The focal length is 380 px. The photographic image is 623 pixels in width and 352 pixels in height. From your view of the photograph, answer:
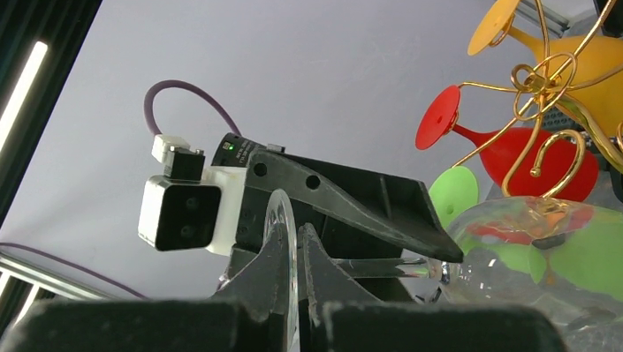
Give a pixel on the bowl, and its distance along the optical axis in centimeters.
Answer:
[562, 257], 16.5 centimeters

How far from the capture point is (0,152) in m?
2.263

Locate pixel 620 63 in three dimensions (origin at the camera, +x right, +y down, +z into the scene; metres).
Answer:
(0.278, -0.102, 0.355)

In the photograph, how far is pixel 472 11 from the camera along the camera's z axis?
2.957 feet

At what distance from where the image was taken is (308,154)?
2.852 ft

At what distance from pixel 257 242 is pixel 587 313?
162 millimetres

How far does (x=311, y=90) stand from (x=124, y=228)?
20.18 inches

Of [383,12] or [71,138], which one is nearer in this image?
[71,138]

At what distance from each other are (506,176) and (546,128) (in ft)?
1.419

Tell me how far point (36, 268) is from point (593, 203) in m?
1.038

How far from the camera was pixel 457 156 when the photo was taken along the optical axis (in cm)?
92.0

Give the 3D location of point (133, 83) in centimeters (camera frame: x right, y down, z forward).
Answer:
(-37.7, -19.6, 79.9)

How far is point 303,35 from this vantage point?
2.781 feet

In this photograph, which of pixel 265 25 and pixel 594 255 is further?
pixel 265 25

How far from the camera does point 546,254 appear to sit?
0.544 feet

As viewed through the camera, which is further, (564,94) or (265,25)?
(265,25)

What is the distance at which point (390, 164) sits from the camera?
2.950ft

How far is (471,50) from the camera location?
1.329ft
